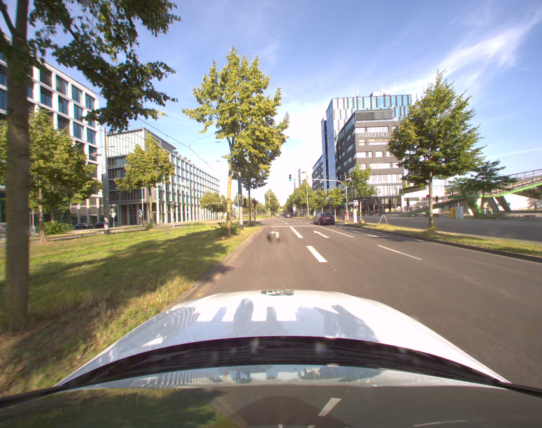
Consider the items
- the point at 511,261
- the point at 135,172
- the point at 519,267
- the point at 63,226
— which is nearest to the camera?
the point at 519,267

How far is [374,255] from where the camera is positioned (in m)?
6.94

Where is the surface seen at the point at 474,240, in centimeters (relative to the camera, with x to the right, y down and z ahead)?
(857, 117, 872)

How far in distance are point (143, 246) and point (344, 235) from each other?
11.3 m

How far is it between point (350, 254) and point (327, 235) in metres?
6.07

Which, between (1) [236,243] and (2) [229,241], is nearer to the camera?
(1) [236,243]

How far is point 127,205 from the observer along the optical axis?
6629 cm

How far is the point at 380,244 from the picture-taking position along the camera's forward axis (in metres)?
9.33

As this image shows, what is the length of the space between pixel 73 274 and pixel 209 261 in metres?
3.55

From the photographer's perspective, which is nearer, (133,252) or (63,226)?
(133,252)

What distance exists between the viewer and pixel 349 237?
11757 mm

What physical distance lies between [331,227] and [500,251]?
1341 cm

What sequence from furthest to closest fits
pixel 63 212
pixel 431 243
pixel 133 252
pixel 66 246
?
pixel 63 212 → pixel 66 246 → pixel 431 243 → pixel 133 252

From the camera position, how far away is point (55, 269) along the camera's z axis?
5.91 meters

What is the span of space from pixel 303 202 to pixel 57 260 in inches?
2039

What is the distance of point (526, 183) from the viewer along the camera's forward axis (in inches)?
1306

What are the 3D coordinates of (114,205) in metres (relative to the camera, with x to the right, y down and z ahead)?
(-60.23, -2.75, 76.25)

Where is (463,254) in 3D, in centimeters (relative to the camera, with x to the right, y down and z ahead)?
(649, 143, 696)

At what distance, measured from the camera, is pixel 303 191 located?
187 ft

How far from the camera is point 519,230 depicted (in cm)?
1289

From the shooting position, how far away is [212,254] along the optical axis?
687cm

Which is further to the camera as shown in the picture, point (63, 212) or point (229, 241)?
point (63, 212)

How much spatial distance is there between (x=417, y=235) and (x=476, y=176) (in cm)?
2254
